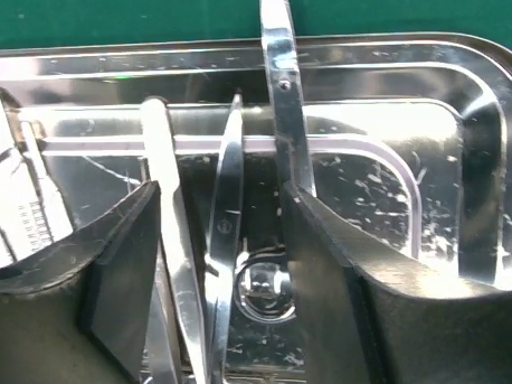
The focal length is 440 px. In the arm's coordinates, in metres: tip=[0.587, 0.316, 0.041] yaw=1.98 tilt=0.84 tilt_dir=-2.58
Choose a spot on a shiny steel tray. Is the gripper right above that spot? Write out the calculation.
Shiny steel tray: at (457, 111)
Going straight down, the gripper lands at: (226, 186)
Error right in the picture: about 0.080 m
Error up in the picture: about 0.028 m
Picture right, in the arm's axes = (cos(yaw), sin(yaw)) = (cos(1.98), sin(1.98)) = (-0.398, 0.917)
Picture up, in the arm's axes = (-sin(yaw), cos(yaw)) = (-0.917, -0.398)
Move = error right * picture right + error up * picture up = 0.080 * (-0.398, 0.917) + 0.028 * (-0.917, -0.398) = (-0.058, 0.062) m
Goal = tip + move = (0.587, 0.316) + (-0.058, 0.062) = (0.529, 0.378) m
Distance to move = sqrt((-0.058)^2 + 0.062^2) = 0.085 m
Lined up (within 0.02 m)? 0.085 >= 0.02, so no
